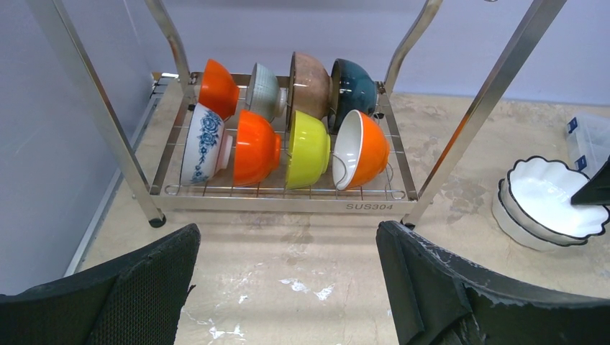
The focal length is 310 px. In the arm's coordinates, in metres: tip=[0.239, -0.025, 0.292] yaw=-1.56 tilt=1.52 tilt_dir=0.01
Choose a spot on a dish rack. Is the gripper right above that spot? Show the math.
Dish rack: pixel (288, 204)
Going straight down, the gripper lands: below the image
Error right in the image ~ -0.003 m
Error up in the image ~ 0.162 m
Image right, in the arm's axes = (cos(yaw), sin(yaw)) = (cos(-1.56), sin(-1.56)) = (0.011, -1.000)
Image up, in the arm's axes = (-sin(yaw), cos(yaw)) = (1.000, 0.011)
Move = error right * image right + error up * image up = -0.003 * (0.011, -1.000) + 0.162 * (1.000, 0.011) = (0.162, 0.005) m
Target = tip + move = (0.239, -0.025) + (0.162, 0.005) = (0.401, -0.020) m
Length of the move = sqrt(0.162**2 + 0.005**2) = 0.162 m
Lined up (within 0.02 m)? 0.162 >= 0.02, so no
